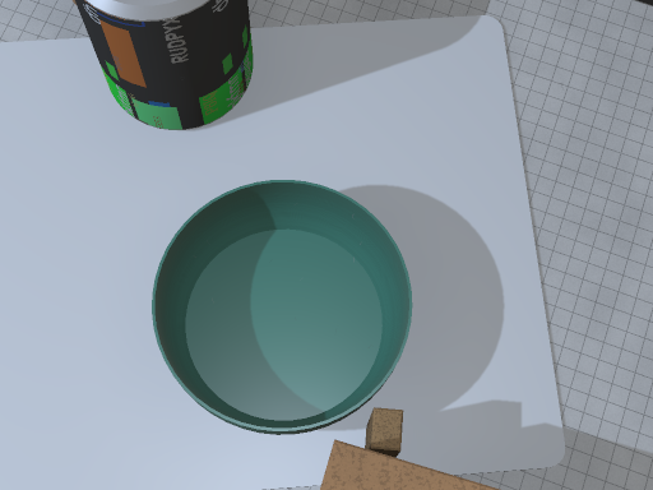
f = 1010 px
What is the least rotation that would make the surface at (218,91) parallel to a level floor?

90 degrees.

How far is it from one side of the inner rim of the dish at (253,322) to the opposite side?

4.3 inches.

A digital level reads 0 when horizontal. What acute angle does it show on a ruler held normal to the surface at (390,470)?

90 degrees.

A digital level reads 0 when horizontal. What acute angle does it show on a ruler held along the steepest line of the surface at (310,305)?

0 degrees.

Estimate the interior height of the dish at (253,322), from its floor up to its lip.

1.5 inches.

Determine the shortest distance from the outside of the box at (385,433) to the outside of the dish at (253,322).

0.2 inches.

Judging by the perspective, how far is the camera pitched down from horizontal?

71 degrees.

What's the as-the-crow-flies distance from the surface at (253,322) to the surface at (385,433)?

3.7 inches.

